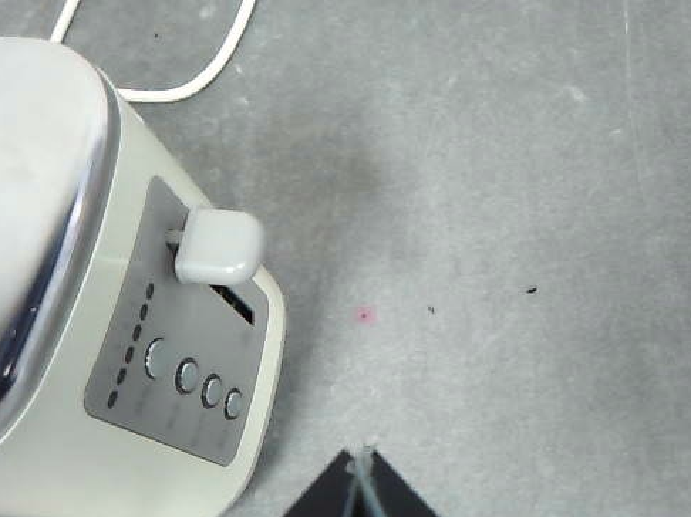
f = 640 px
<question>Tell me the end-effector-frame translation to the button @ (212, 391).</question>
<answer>6.4 cm to the left / 4.2 cm down / 12.1 cm forward.</answer>
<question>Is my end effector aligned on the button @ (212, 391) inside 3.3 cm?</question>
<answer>No.</answer>
